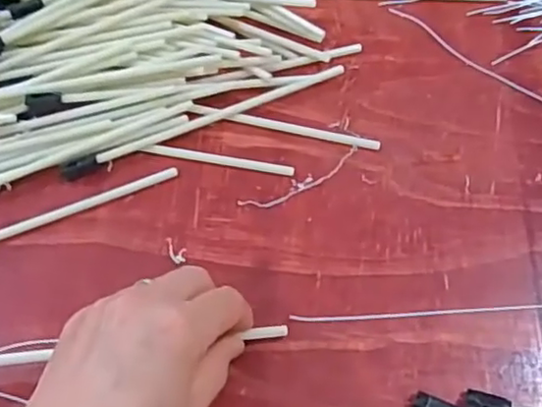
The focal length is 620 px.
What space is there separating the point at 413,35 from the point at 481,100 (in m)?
0.073

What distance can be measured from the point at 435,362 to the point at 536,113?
0.185 meters

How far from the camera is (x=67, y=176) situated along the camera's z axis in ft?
1.361

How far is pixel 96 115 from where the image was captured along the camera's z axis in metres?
0.422

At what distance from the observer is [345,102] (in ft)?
1.407

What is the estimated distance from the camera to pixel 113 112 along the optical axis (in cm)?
42.2

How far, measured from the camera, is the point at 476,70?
43.0cm

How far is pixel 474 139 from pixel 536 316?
0.122 metres

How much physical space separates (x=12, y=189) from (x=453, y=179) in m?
0.291

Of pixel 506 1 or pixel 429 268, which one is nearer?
pixel 429 268

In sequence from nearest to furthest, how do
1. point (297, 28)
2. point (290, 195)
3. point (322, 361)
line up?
point (322, 361), point (290, 195), point (297, 28)

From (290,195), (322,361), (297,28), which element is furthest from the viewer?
(297,28)

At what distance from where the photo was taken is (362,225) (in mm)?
387

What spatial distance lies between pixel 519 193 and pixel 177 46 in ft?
0.828

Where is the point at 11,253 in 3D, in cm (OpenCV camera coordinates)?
(-16.3, 3.0, 40.4)

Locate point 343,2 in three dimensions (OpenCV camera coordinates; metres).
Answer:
(0.056, -0.156, 0.464)

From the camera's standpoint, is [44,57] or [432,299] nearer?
[432,299]

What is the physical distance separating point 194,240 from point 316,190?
0.084 metres

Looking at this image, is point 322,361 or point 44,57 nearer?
point 322,361

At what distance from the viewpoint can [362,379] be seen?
1.137 feet

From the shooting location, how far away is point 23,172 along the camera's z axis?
16.63 inches

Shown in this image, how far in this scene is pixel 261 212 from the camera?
397mm

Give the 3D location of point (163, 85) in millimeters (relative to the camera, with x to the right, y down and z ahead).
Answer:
(-74, -82, 426)
